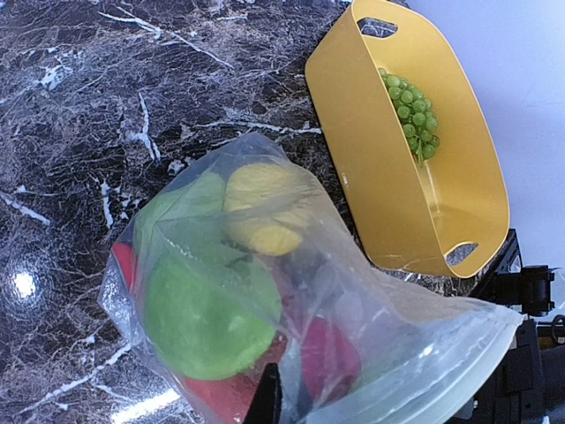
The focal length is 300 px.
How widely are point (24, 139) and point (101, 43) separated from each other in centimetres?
12.4

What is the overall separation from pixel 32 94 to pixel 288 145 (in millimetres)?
269

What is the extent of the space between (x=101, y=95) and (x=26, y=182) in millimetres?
105

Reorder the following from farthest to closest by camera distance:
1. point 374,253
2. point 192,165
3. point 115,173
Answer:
point 374,253
point 192,165
point 115,173

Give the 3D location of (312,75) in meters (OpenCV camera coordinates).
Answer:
(0.043, -0.157, 0.320)

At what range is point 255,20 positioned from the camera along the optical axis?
330mm

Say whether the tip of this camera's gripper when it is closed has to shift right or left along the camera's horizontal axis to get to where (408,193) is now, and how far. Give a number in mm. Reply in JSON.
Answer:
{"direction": "right", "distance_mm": 112}

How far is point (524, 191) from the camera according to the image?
542 millimetres

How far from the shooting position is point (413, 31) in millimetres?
330

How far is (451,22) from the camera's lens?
1.754 ft

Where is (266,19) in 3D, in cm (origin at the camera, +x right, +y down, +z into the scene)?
(-1.1, -25.0, 33.8)

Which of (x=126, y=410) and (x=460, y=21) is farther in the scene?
(x=460, y=21)

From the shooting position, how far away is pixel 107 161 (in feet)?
0.76

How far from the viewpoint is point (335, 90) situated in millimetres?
291

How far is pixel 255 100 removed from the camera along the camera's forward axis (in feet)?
1.01

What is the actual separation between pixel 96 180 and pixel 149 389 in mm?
185

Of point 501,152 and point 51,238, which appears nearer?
point 51,238

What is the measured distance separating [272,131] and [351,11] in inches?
5.83

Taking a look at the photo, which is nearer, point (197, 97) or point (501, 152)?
point (197, 97)

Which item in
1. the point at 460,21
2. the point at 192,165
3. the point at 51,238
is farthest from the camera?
the point at 460,21

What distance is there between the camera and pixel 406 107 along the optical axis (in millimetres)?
376

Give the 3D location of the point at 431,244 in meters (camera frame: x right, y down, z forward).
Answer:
(0.135, 0.027, 0.238)

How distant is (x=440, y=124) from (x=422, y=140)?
44 millimetres

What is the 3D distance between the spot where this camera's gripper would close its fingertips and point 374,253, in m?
0.25

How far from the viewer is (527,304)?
1.254ft

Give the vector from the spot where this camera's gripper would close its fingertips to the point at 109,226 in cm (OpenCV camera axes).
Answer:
(-14.0, -4.3, 13.4)

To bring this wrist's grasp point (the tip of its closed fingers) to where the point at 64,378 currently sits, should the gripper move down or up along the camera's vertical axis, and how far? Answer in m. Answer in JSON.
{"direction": "down", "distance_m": 0.084}
